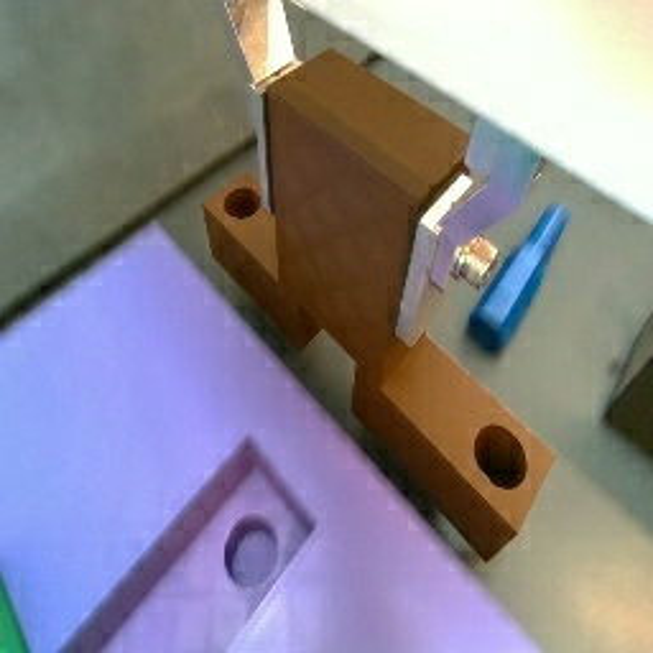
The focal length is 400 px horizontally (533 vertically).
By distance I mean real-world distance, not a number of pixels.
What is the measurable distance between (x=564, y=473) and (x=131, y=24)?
1.073 feet

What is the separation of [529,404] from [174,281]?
0.597 feet

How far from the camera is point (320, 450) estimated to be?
138 millimetres

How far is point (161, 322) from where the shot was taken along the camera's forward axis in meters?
0.165

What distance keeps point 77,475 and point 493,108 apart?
14.6 centimetres

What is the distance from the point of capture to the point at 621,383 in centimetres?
20.4

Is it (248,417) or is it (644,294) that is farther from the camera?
(644,294)

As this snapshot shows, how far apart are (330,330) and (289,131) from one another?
6.7 centimetres

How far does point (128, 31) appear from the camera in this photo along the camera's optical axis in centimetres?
26.4

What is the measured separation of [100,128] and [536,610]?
1.014 ft

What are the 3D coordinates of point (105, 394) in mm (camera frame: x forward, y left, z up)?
(149, 80, -18)

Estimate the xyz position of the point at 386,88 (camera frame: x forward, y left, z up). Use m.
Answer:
(0.137, -0.023, 0.062)

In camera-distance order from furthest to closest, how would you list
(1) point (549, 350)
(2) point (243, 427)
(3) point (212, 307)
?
(1) point (549, 350)
(3) point (212, 307)
(2) point (243, 427)

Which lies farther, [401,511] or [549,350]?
[549,350]

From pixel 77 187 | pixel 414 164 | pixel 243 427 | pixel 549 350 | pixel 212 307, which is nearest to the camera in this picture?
pixel 414 164

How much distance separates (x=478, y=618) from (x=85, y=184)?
27.2 centimetres

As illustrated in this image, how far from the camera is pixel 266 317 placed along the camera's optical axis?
0.236 meters

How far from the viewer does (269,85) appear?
13.8 centimetres

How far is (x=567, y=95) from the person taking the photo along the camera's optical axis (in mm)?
61

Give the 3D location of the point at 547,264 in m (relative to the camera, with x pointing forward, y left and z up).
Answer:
(0.250, -0.144, 0.031)

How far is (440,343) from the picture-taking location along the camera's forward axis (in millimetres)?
226

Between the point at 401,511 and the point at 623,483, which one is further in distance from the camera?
the point at 623,483

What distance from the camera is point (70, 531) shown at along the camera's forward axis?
0.126 metres
